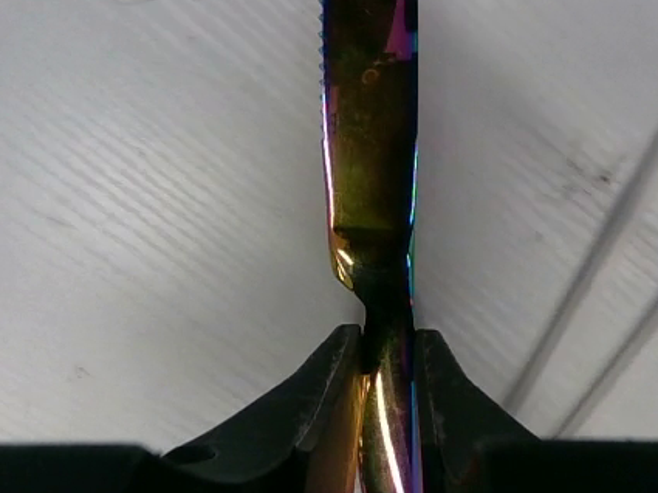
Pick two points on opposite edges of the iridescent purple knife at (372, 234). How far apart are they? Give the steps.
Actual span: about 1.8 cm
Endpoints: (328, 235), (411, 234)
Span in the image = sqrt((411 - 328)^2 + (235 - 234)^2) = 83 px
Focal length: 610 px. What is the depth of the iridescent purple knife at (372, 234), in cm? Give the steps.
Distance = focal length * actual span / span in the image = 610 * 1.8 / 83 = 13.2 cm
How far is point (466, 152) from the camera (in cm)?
13.6
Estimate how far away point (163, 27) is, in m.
0.12
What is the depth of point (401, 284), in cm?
13.6
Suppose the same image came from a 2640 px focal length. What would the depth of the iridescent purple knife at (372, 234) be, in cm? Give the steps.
Distance = focal length * actual span / span in the image = 2640 * 1.8 / 83 = 57.3 cm
